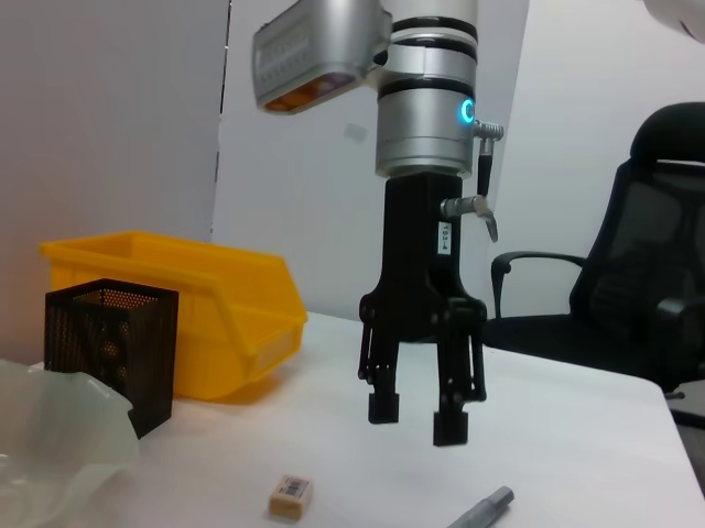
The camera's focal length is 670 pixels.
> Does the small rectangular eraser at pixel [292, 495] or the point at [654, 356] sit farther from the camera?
The point at [654, 356].
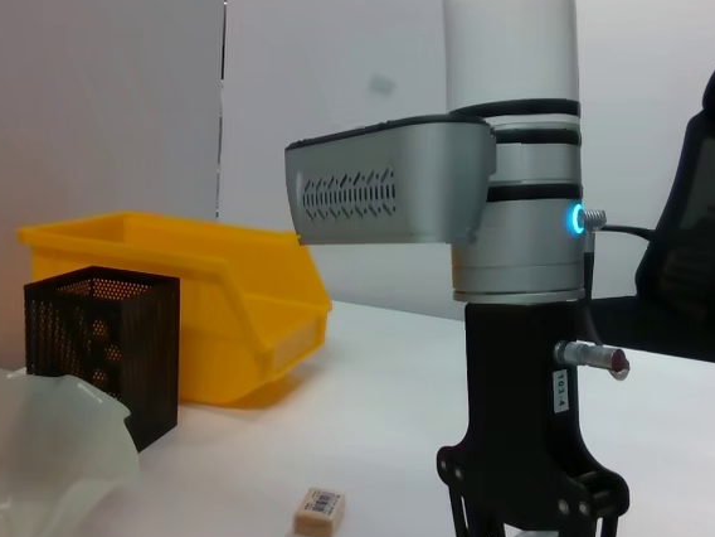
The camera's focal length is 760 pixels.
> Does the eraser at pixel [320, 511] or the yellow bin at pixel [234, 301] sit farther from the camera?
The yellow bin.
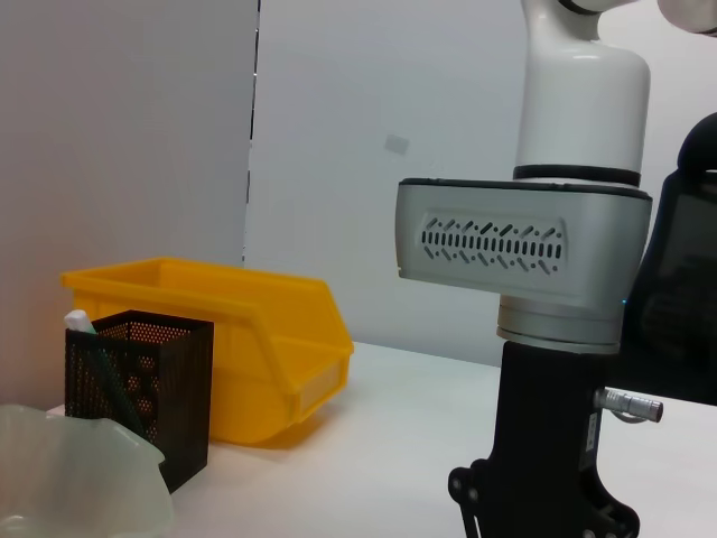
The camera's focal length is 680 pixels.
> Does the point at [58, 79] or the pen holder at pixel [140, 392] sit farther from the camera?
The point at [58, 79].
